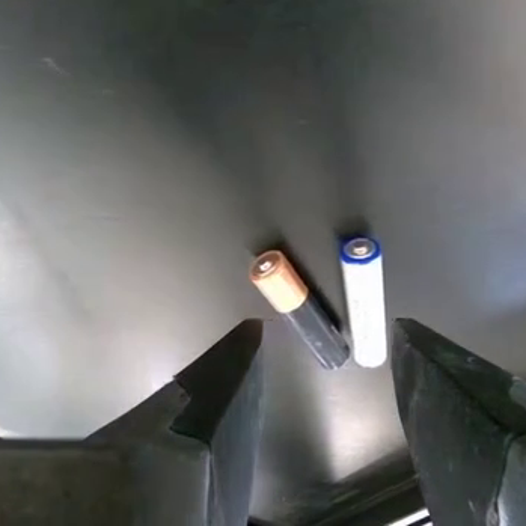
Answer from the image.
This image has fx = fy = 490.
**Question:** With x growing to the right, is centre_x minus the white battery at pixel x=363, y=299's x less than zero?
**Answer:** yes

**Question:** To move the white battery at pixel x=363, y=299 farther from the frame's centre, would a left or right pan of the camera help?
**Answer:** left

